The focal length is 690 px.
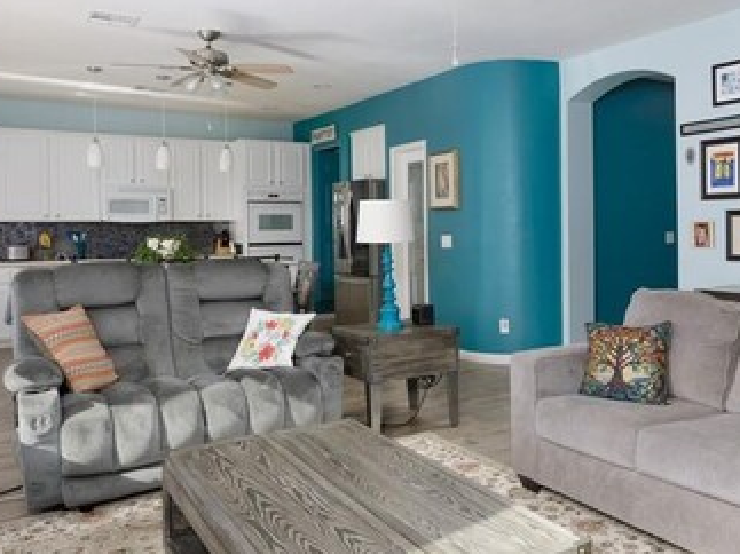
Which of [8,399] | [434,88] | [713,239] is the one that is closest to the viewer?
[713,239]

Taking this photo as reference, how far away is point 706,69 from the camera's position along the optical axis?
4.48 meters

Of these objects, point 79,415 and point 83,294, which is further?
point 83,294

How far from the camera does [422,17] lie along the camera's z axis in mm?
4644

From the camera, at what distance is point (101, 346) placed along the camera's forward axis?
12.0 ft

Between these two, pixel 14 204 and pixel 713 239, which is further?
pixel 14 204

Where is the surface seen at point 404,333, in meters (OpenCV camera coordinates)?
(0.22, 0.32, 4.08)

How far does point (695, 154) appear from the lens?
4.59 metres

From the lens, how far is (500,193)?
5.84 metres

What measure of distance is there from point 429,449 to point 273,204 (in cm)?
590

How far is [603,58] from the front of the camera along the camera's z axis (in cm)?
536

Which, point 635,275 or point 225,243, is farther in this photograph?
point 225,243

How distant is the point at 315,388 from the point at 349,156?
5072mm

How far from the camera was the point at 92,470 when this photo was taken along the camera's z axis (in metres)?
3.20

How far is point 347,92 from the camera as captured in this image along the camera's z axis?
746cm

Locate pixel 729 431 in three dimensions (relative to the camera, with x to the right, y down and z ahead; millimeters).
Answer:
(1291, 557, 2322)

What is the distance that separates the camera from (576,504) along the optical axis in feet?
9.58

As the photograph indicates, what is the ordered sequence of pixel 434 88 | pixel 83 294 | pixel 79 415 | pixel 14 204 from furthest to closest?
pixel 14 204
pixel 434 88
pixel 83 294
pixel 79 415

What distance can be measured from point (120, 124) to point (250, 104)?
1600mm

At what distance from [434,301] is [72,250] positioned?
432 cm

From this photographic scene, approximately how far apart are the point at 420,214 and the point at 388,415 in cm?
290

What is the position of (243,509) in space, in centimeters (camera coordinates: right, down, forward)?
(-32, 62, 195)

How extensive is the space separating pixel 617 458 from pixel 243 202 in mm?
7065
